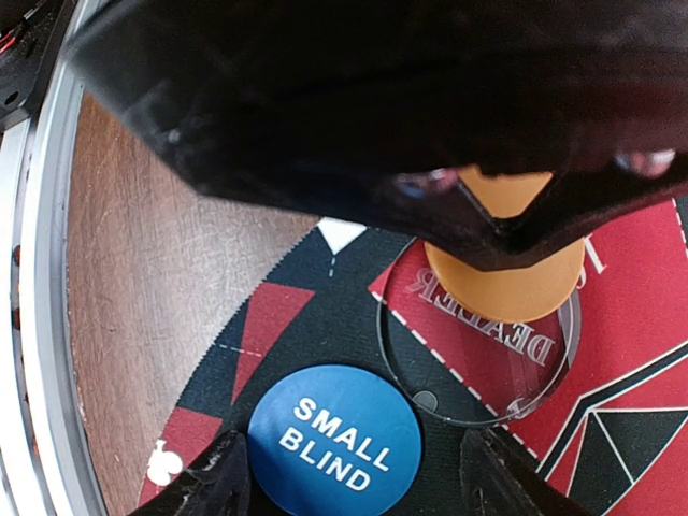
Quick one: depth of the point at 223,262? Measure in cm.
That's 11cm.
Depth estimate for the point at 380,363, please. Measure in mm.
99mm or so.
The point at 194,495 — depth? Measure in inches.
The point at 194,495 sits about 2in away.
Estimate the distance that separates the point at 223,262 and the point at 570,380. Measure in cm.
Roughly 12cm.
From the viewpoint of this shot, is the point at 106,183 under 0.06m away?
No
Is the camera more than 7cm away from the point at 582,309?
Yes
